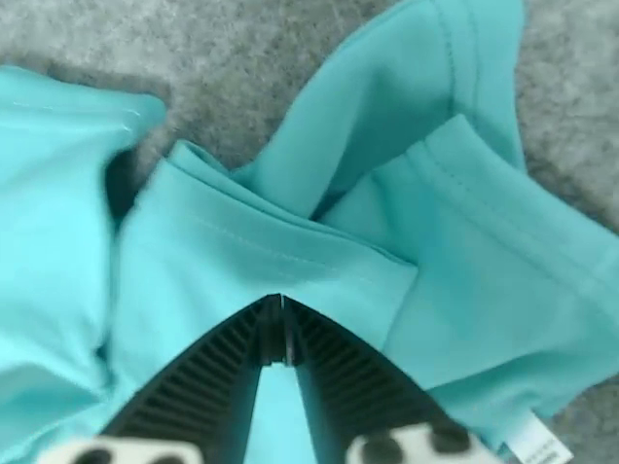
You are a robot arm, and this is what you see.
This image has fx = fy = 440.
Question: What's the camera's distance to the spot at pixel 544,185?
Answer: Looks like 13.2 cm.

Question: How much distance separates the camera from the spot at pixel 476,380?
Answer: Around 13.4 cm.

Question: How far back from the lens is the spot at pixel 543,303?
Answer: Roughly 12.2 cm from the viewpoint.

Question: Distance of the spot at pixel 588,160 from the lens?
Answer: 12.9 cm or so.

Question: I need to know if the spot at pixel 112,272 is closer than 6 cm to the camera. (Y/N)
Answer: N.

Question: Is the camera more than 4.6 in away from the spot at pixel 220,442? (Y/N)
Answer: N.

